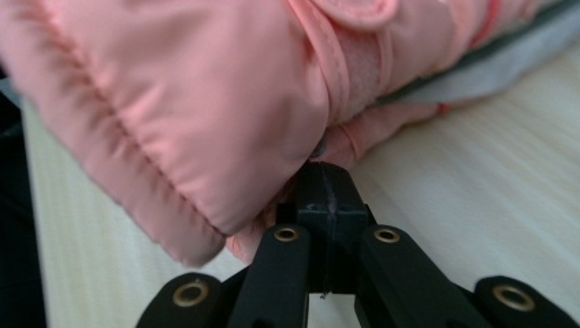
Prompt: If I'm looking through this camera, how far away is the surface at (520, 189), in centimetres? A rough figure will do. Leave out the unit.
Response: 11

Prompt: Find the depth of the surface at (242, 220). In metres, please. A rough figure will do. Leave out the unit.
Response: 0.08

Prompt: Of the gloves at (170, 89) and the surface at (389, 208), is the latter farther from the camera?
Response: yes

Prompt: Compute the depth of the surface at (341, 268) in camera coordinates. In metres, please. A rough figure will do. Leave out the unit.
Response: 0.08

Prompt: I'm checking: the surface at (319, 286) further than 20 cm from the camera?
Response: no

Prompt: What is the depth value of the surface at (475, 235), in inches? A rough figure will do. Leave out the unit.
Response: 4

